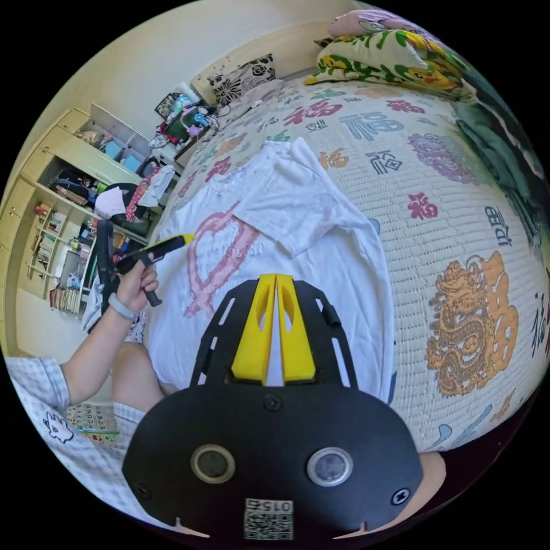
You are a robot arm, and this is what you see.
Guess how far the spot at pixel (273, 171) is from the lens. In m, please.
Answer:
Its depth is about 0.38 m.
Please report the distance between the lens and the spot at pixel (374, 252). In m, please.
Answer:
Roughly 0.21 m from the viewpoint.
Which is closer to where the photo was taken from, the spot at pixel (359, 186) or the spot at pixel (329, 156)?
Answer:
The spot at pixel (359, 186).
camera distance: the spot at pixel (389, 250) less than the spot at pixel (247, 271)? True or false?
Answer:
true
